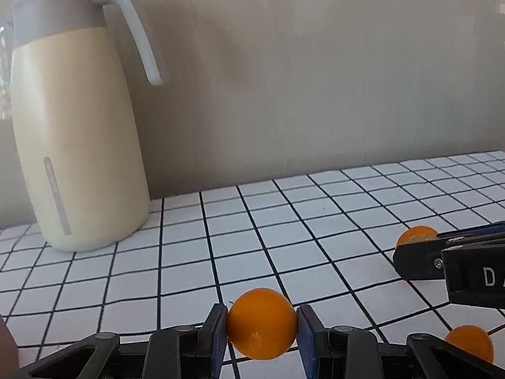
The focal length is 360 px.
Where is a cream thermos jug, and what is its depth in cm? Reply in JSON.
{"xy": [77, 143], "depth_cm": 29.1}
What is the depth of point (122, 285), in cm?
28.5
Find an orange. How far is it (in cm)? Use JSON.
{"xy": [261, 325], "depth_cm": 13.6}
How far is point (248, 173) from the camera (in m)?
0.486
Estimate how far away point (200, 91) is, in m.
0.426
